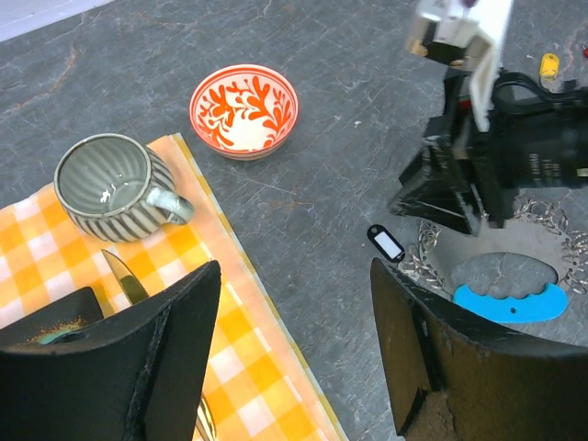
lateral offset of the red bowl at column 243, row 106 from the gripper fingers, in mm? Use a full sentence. The lateral offset of the red bowl at column 243, row 106 from the gripper fingertips is 63 millimetres left.
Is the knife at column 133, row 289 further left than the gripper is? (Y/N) Y
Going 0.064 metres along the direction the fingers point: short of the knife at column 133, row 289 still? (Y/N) Y
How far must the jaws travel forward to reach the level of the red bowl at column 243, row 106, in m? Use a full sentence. The gripper's remaining advance to be level with the red bowl at column 243, row 106 is 0.293 metres.
